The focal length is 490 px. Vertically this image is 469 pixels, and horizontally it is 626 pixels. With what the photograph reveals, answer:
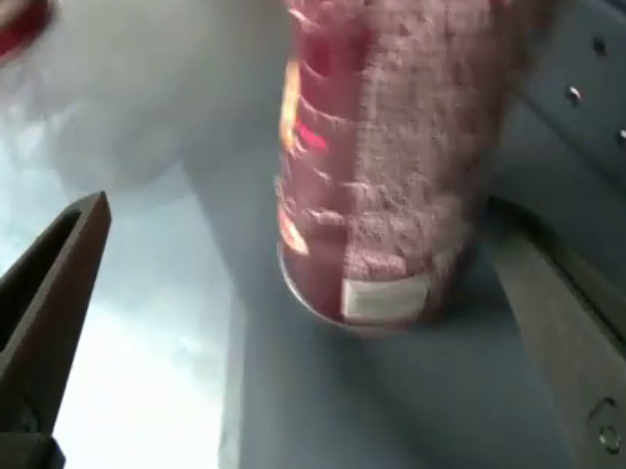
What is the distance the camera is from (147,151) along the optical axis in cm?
24.1

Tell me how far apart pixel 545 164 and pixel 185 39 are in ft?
0.687

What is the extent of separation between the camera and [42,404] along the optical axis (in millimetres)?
81

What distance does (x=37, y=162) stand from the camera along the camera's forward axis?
23.8cm

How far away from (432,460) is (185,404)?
0.295 feet

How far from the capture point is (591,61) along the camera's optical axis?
0.185m

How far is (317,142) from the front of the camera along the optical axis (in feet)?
0.342

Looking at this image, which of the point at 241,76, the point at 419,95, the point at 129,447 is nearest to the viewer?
the point at 419,95

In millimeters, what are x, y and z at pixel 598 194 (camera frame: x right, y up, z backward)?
(111, 16, -201)

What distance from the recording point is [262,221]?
8.64 inches

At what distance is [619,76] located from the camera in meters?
0.178

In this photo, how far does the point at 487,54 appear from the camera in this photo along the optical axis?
0.084m

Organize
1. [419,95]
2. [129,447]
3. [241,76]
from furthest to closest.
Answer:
[241,76]
[129,447]
[419,95]

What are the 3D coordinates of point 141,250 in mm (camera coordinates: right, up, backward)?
(-78, -7, -212)

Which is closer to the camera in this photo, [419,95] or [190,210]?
[419,95]

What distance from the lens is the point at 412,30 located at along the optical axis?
0.080 metres

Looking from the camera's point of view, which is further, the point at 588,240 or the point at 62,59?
the point at 62,59

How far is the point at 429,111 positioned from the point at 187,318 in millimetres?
141

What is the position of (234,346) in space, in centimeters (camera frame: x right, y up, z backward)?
(-3.2, -4.5, -19.2)

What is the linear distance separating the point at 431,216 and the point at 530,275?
24 mm

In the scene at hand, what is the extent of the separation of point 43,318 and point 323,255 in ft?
0.231

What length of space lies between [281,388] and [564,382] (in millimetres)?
110
